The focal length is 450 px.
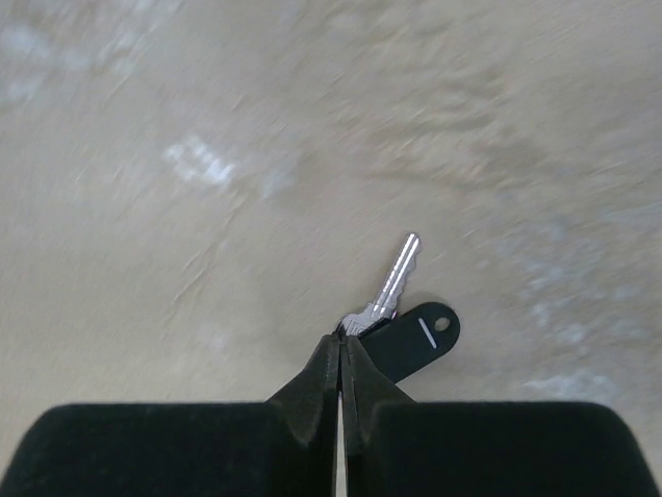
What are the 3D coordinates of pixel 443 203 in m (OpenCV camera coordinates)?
(0.039, -0.015, 0.154)

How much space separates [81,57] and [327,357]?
0.425 ft

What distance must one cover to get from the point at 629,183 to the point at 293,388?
0.13 metres

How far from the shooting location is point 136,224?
0.535 ft

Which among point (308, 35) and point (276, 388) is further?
point (276, 388)

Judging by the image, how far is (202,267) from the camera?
164 millimetres

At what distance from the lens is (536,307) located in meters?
0.16

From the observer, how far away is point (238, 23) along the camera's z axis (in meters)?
0.15

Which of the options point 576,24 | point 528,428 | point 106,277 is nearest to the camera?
point 528,428

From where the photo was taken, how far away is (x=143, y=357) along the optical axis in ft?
0.56

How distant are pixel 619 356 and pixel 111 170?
0.19 m

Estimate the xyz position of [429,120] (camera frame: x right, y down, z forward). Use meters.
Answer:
(0.033, -0.043, 0.150)

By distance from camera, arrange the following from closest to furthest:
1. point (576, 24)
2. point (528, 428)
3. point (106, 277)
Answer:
point (528, 428)
point (576, 24)
point (106, 277)

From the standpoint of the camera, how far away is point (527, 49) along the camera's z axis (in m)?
0.14

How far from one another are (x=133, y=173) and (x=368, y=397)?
4.67 inches

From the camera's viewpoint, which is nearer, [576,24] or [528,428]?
[528,428]

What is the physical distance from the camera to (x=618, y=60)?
0.467ft

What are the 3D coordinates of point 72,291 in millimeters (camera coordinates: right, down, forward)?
(-95, 16, 169)

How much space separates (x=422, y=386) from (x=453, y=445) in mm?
141

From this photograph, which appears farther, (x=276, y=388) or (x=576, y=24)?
(x=276, y=388)

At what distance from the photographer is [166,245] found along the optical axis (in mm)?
163

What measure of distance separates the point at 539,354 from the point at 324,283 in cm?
8.2

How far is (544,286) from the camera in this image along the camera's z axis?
15.6 cm
